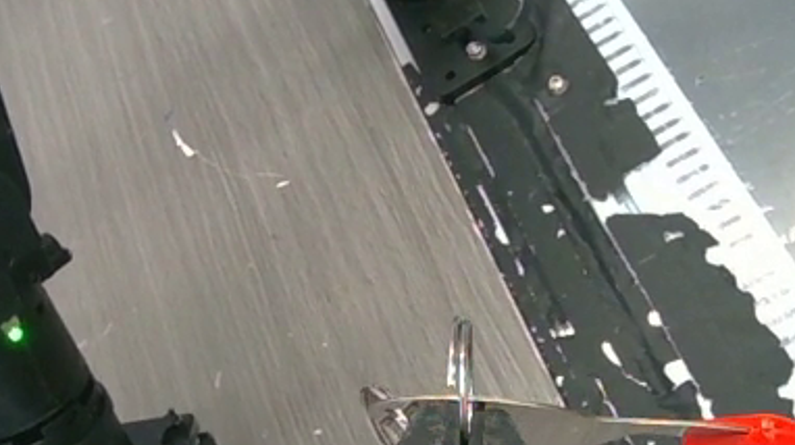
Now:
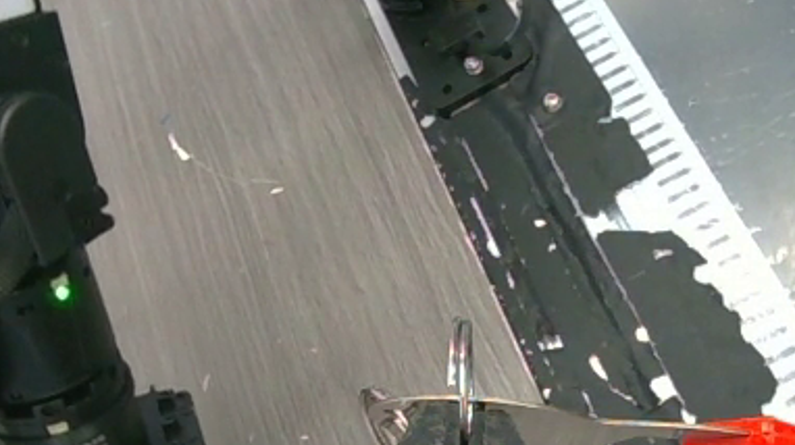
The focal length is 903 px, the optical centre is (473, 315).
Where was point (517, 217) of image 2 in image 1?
[524, 203]
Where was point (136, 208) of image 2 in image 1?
[142, 208]
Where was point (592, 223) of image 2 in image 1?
[600, 207]
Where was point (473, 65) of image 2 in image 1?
[475, 50]
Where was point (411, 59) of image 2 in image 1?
[412, 46]
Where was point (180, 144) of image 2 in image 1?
[184, 140]
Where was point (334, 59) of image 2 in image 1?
[335, 48]
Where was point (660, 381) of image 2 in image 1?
[674, 365]
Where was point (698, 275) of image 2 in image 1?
[710, 257]
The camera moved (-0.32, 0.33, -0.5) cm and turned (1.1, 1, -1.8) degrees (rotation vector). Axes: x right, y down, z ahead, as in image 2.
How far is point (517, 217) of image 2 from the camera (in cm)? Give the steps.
Match in image 1: (524, 203)
Lens distortion: small
With the camera's turn undone = (524, 203) rotated by (-1.1, -1, 1.8) degrees = (511, 222)
Shift in x = 511 − 517 = -6 px, too small to triangulate
Depth by eye ≈ 49.2 cm
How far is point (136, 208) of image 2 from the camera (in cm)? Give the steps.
Match in image 1: (142, 208)
Lens distortion: small
With the camera's turn undone = (142, 208) rotated by (-1.1, -1, 1.8) degrees = (128, 214)
Shift in x = 128 − 136 = -8 px, too small to triangulate
Depth by eye ≈ 58.7 cm
